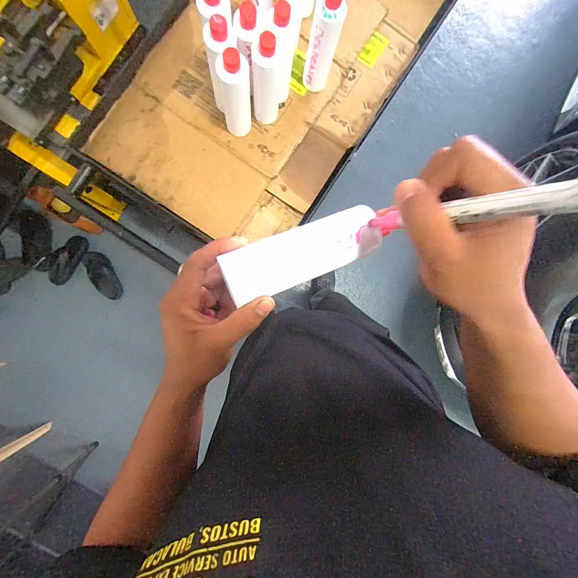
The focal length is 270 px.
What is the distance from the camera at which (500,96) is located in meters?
1.47

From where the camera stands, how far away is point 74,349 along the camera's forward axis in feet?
4.45

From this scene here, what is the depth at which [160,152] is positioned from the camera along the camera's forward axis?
21.29 inches

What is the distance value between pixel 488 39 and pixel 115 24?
1.83 m

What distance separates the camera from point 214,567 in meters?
0.16

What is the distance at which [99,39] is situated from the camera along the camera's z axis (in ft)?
2.86

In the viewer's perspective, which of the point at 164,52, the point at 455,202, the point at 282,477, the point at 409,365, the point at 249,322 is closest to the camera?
the point at 455,202

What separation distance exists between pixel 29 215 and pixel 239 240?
1507mm

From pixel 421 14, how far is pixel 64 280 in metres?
1.64

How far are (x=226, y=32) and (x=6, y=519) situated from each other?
1.50m

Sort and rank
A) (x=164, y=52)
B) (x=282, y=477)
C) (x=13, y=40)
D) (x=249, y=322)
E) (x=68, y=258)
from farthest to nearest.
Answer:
(x=68, y=258) → (x=13, y=40) → (x=164, y=52) → (x=282, y=477) → (x=249, y=322)

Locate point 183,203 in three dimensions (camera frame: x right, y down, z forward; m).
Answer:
(-0.212, -0.173, 0.541)

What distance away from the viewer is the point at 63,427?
53.11 inches

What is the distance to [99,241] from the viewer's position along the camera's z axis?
4.279 ft

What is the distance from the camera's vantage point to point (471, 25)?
1.45 metres

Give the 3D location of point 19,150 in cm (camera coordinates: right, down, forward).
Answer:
(-88.2, -45.2, 87.9)

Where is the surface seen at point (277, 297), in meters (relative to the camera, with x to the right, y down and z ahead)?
(-0.056, 0.044, 1.340)

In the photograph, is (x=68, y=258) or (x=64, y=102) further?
(x=68, y=258)

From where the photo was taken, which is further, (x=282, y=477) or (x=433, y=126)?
(x=433, y=126)

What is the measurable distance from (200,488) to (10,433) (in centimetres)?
164.6

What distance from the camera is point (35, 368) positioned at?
128.3 cm

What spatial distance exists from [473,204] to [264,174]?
46.8 cm
